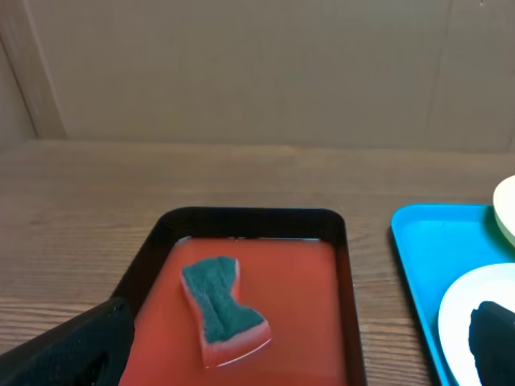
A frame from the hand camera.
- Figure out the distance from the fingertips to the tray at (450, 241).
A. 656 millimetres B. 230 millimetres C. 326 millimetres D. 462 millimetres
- C
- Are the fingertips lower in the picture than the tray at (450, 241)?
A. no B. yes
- B
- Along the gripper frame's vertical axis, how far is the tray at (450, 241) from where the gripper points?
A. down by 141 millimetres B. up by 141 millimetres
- A
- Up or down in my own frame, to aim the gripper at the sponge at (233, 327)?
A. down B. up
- A
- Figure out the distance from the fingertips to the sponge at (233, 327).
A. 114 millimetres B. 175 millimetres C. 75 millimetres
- B
